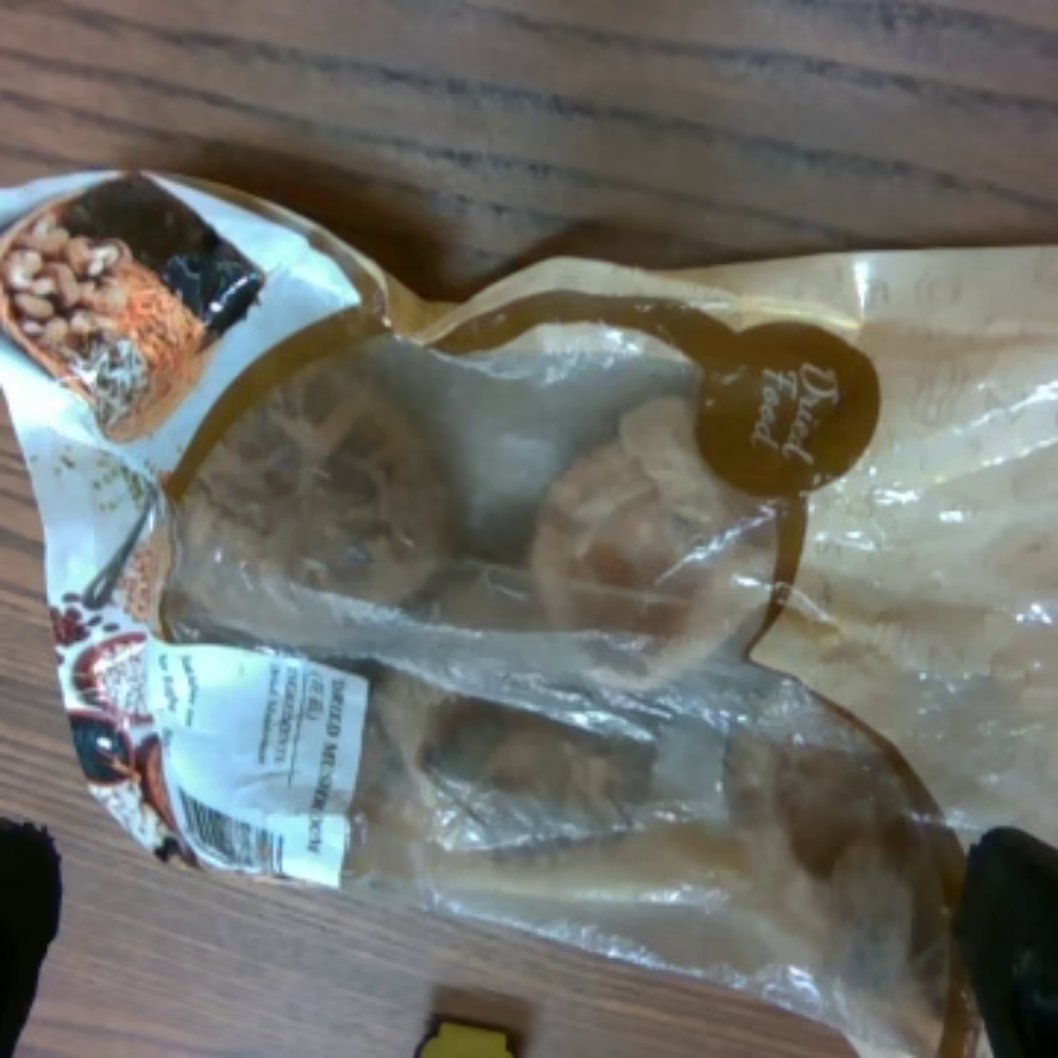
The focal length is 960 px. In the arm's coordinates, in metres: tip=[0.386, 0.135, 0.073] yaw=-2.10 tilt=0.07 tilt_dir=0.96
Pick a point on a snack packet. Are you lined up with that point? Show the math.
Snack packet: at (624, 592)
Going straight down, the gripper lands at: (534, 624)
Error right in the picture ≈ 0.013 m
Error up in the picture ≈ 0.007 m
Picture right, in the arm's axes = (cos(yaw), sin(yaw)) = (cos(-2.10), sin(-2.10)) = (-0.505, -0.863)
Picture up, in the arm's axes = (-sin(yaw), cos(yaw)) = (0.863, -0.505)
Move = error right · picture right + error up · picture up = 0.013 · (-0.505, -0.863) + 0.007 · (0.863, -0.505) = (-0.001, -0.015) m
Target = tip + move = (0.386, 0.135) + (-0.001, -0.015) = (0.385, 0.120) m
Length of the move = √((-0.001)² + (-0.015)²) = 0.015 m
Lined up (within 0.02 m)? 0.015 < 0.02, so yes
